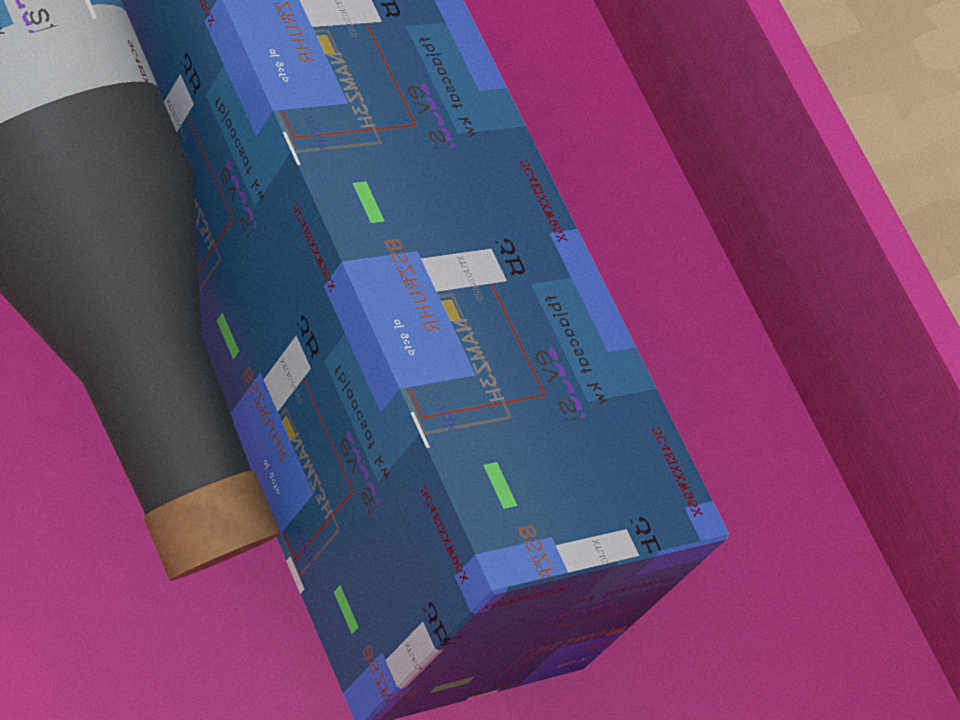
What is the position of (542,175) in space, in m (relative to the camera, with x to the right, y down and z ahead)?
(0.016, -0.047, 0.652)

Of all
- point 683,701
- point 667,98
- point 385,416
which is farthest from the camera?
point 667,98

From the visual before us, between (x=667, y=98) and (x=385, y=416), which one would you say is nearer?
(x=385, y=416)

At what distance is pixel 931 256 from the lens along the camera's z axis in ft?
2.36

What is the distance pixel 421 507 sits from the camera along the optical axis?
0.59 metres

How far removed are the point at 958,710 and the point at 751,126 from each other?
0.528 ft

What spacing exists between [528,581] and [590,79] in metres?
0.21

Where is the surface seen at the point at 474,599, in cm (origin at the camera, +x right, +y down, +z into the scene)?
(-0.1, 5.4, 58.1)

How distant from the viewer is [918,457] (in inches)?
24.48

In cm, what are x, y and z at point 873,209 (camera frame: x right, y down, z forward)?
(9.1, -3.5, 59.3)

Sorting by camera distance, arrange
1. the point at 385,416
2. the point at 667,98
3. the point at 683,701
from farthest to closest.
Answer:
1. the point at 667,98
2. the point at 683,701
3. the point at 385,416

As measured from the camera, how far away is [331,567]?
629mm

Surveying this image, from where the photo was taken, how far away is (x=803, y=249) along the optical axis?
0.65 metres

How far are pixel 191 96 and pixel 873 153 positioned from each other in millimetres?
202

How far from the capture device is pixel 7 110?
61.8cm

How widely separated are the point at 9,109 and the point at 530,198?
0.13m

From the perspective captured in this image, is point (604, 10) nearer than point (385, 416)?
No

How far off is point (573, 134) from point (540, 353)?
0.424 ft

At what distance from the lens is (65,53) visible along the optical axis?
0.62 meters

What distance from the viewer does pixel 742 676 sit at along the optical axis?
0.67m

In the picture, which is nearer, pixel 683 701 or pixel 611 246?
pixel 683 701

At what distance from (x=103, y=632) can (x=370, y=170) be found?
14.6 cm

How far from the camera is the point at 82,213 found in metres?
0.62
